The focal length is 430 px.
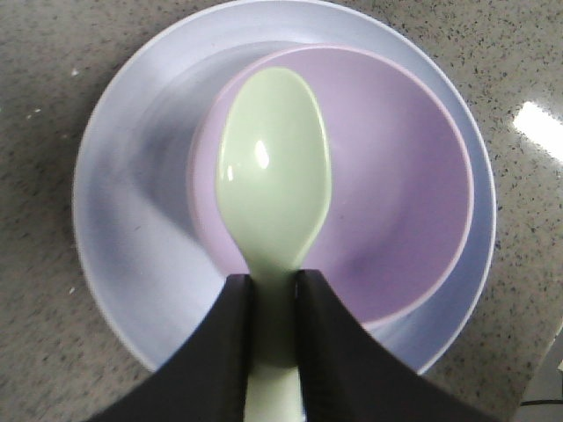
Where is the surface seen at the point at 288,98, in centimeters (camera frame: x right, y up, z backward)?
(0.5, 2.9, -13.4)

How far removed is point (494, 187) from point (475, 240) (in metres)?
0.032

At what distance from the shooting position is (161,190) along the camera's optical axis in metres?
0.230

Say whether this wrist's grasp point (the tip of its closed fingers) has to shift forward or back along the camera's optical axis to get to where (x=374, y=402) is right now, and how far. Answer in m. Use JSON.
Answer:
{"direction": "back", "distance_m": 0.057}

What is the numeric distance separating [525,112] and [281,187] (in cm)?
22.5

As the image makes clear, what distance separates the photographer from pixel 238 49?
24.9 centimetres

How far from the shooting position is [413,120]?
0.770 ft

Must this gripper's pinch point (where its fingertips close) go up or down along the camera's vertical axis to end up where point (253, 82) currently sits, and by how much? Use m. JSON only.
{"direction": "up", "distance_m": 0.065}

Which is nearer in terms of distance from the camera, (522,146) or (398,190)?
(398,190)

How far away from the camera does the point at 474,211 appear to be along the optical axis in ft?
0.796

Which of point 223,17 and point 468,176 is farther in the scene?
point 223,17

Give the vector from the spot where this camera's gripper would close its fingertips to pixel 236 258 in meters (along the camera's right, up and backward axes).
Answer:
(-0.016, 0.002, -0.064)

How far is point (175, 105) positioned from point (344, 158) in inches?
3.87

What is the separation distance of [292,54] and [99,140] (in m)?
0.105

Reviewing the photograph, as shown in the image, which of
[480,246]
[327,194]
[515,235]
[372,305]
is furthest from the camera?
[515,235]

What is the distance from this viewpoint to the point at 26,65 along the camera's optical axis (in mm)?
249

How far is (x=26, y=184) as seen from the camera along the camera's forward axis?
23.5 cm

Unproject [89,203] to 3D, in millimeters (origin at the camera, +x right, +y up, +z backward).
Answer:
(-90, -6, -216)

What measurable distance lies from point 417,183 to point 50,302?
0.201 metres

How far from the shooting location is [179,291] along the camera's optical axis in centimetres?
21.4

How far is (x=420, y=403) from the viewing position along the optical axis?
6.2cm

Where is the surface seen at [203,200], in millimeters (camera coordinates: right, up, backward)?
(-31, -4, -194)

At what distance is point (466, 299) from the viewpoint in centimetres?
22.1

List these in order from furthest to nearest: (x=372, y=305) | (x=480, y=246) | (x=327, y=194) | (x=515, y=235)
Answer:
(x=515, y=235) > (x=480, y=246) > (x=372, y=305) > (x=327, y=194)

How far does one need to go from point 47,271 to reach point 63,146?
0.222 feet

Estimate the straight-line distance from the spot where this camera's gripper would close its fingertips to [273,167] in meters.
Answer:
0.039

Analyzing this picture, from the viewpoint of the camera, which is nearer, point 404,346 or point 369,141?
point 404,346
